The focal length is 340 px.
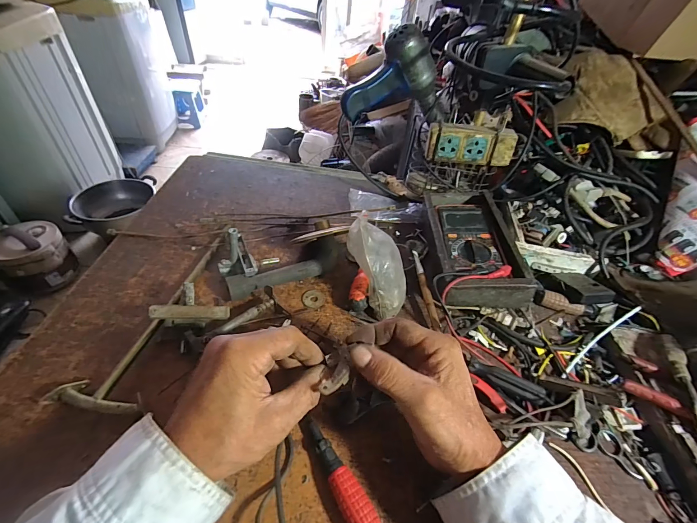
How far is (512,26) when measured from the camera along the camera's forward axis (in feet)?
1.52

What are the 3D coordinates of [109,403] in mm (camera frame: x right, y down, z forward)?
(-205, 121, 289)

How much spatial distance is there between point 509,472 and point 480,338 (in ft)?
0.64

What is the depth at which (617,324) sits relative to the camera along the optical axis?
1.386 feet

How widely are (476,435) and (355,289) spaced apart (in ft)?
0.70

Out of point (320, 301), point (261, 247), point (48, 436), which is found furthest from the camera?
point (261, 247)

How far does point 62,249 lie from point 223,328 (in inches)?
52.22

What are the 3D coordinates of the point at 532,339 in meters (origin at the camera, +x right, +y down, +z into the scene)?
(0.226, 0.096, 0.414)

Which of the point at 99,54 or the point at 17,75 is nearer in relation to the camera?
the point at 17,75

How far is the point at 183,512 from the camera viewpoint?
200mm

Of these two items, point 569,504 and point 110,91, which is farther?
point 110,91

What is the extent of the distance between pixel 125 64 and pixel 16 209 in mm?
990

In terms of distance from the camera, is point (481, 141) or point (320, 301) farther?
point (481, 141)

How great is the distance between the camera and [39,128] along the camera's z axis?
1.27 meters

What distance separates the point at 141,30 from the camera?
1977mm

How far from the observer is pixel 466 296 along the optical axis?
1.366ft

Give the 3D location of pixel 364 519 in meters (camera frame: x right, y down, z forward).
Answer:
(0.012, 0.197, 0.258)

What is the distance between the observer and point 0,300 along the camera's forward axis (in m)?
1.14

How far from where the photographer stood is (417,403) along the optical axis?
234 mm

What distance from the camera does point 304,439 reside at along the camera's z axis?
31.1 centimetres

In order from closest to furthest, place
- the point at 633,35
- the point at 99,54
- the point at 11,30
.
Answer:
the point at 633,35
the point at 11,30
the point at 99,54

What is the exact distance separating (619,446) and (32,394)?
570 millimetres

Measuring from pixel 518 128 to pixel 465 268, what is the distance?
0.996ft
